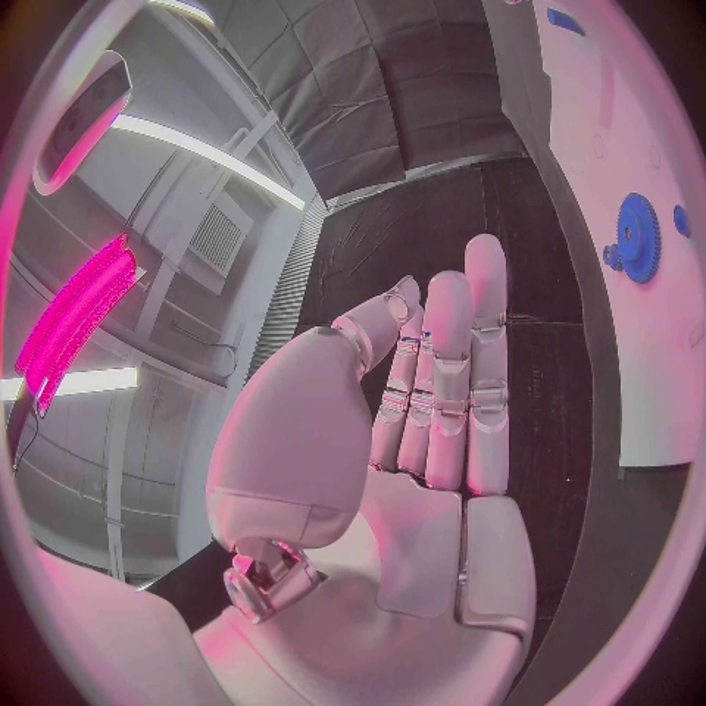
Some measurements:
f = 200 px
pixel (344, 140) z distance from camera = 91.9 centimetres.
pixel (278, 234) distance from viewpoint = 193.9 centimetres.
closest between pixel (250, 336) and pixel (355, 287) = Pixel (355, 287).
